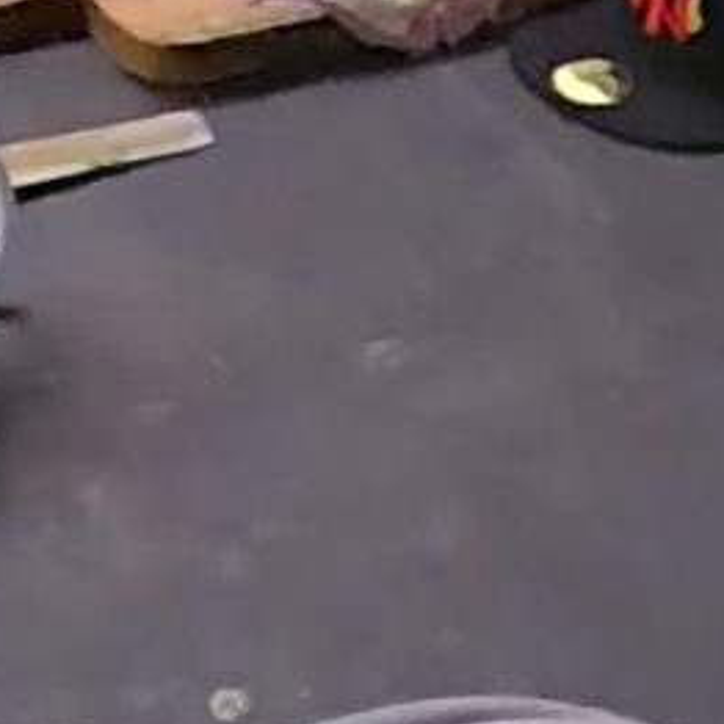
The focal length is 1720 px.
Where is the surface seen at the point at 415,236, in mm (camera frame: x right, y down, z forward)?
(26, -60, 820)

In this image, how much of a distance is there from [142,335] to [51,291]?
0.052 m

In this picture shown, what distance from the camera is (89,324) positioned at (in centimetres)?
74.4

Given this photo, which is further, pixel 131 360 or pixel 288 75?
pixel 288 75

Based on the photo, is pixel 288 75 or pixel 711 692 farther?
pixel 288 75

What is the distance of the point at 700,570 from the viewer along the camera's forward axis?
651 mm

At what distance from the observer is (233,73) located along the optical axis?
0.912m

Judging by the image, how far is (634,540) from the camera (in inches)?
26.28

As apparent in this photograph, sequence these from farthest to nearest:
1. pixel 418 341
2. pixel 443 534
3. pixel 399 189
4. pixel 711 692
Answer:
pixel 399 189 > pixel 418 341 > pixel 443 534 > pixel 711 692

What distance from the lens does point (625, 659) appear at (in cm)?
61.2

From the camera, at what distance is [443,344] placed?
2.530 feet

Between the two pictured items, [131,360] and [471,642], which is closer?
[471,642]

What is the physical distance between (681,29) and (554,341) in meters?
0.230

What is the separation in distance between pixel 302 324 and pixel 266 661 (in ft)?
0.669

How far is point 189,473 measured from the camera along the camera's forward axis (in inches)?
26.52

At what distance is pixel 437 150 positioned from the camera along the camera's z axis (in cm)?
88.1

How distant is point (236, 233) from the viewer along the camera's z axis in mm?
801

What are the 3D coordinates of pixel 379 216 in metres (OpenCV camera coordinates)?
(0.009, -0.070, 0.831)

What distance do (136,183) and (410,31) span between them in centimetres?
19.9

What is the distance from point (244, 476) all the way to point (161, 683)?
111 mm

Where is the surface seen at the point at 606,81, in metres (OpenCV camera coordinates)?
(0.132, -0.151, 0.925)

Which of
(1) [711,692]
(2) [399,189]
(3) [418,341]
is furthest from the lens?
(2) [399,189]

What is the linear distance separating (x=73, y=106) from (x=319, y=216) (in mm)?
174
